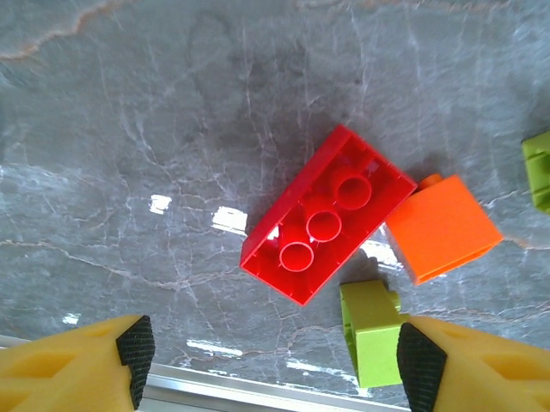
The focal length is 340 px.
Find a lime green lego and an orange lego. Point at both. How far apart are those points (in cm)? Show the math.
Lime green lego: pixel (371, 318), depth ≈ 13.4 cm
Orange lego: pixel (442, 229), depth ≈ 12.2 cm
Difference in the image plane ≈ 4.2 cm
Depth difference = 13.4 - 12.2 = 1.2 cm
Straight-line distance = √(difference in the image plane² + depth difference²) = √(4.2² + 1.2²) = 4.4 cm
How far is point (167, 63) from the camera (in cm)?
12.3
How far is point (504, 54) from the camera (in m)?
0.122
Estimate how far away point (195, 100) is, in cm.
12.8
